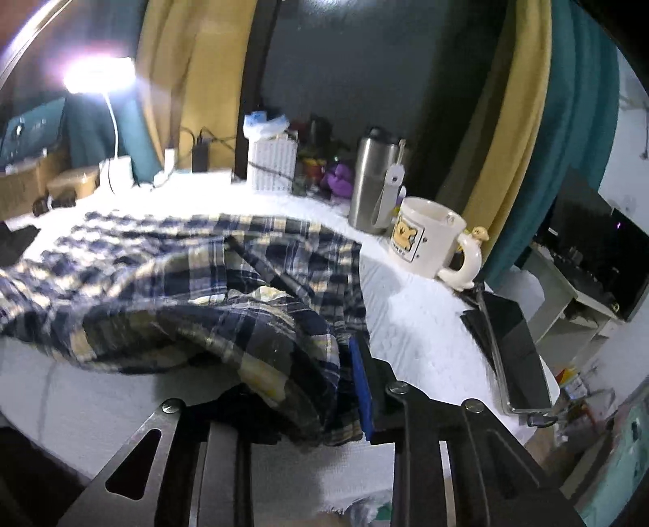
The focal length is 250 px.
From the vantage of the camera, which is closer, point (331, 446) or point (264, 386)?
point (264, 386)

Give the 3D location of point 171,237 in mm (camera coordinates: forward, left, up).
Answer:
(287, 202, 55)

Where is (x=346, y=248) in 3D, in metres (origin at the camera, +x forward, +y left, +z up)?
(0.295, -0.028, 0.036)

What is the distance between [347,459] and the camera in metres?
0.134

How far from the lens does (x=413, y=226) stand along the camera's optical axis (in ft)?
0.994

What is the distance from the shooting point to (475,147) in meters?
0.520

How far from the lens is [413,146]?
60.3 cm

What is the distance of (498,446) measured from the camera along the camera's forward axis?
0.046m

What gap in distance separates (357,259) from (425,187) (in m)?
0.525

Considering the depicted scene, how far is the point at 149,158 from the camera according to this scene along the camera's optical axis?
0.442 meters

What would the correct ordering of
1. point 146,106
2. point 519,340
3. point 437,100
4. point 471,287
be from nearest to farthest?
point 519,340 → point 471,287 → point 146,106 → point 437,100

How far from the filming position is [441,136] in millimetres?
582

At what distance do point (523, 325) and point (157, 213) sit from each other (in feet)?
1.925

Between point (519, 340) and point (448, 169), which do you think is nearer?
point (519, 340)

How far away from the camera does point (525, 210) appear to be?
0.529 meters

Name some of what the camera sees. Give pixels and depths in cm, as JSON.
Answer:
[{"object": "dark tablet", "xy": [511, 345], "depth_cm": 21.0}, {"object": "white basket", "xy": [272, 162], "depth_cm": 45.1}, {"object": "cream mug", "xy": [430, 243], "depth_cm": 29.9}, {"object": "steel tumbler", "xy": [375, 187], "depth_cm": 35.2}]

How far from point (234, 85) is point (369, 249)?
454 mm
